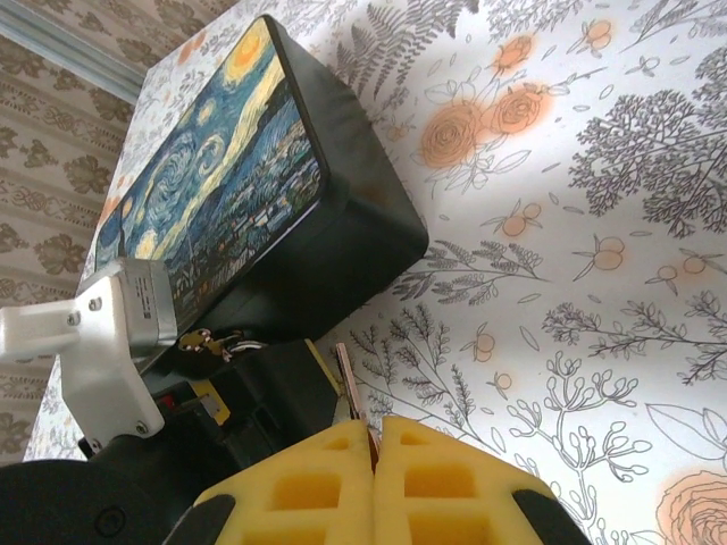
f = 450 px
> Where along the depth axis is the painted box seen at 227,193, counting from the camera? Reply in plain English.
The painted box seen at 227,193 is at a depth of 9.7 inches.
